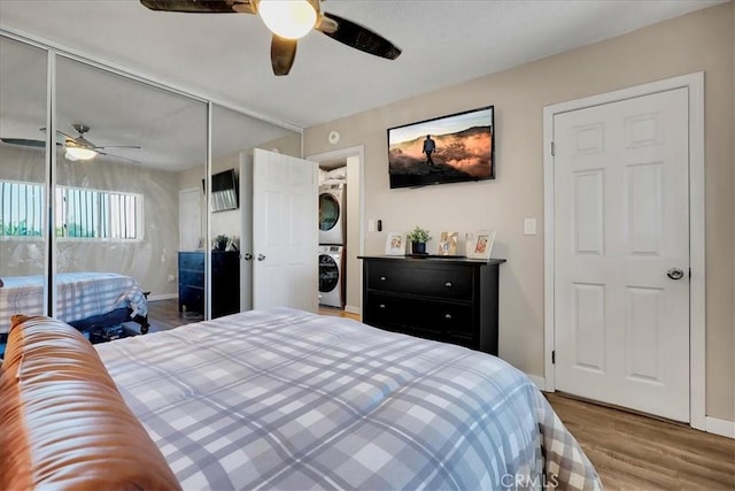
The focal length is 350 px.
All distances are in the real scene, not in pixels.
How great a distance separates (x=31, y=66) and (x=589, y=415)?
4.26 metres

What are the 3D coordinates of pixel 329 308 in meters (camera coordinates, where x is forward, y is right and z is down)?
(5.41, -0.59, 0.97)

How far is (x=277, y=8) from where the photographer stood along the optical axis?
1.47 meters

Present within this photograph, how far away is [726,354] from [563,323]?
2.72ft

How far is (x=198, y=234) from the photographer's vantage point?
3219mm

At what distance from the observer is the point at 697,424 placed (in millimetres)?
2066

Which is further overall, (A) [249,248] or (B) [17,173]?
(A) [249,248]

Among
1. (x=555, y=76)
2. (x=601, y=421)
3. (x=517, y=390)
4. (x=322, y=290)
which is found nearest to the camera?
(x=517, y=390)

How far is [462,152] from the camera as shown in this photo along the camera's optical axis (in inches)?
117

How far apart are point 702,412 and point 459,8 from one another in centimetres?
275

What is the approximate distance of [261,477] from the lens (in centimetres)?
62

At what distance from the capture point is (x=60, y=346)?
88 cm

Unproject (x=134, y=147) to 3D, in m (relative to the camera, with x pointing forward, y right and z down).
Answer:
(2.84, -1.88, -0.79)

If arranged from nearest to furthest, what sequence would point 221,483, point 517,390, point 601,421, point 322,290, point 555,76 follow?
point 221,483
point 517,390
point 601,421
point 555,76
point 322,290

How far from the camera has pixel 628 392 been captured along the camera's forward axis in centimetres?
229

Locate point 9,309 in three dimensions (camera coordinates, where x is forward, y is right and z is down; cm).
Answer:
(220, -224, 40)

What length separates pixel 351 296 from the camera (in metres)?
5.16

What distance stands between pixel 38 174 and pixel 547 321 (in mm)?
3636

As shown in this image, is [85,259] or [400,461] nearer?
[400,461]

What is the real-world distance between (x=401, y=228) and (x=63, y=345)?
277 centimetres

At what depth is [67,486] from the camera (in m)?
0.39

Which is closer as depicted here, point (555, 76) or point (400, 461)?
point (400, 461)

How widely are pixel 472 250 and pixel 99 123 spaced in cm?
301
